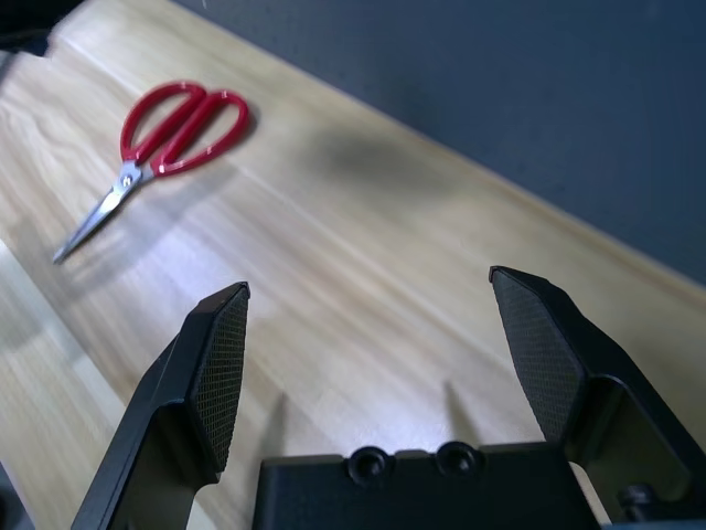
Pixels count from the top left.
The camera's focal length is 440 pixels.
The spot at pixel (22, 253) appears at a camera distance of 247 mm.
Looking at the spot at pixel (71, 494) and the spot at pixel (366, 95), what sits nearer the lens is the spot at pixel (71, 494).
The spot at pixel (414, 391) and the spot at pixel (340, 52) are 207 mm apart.
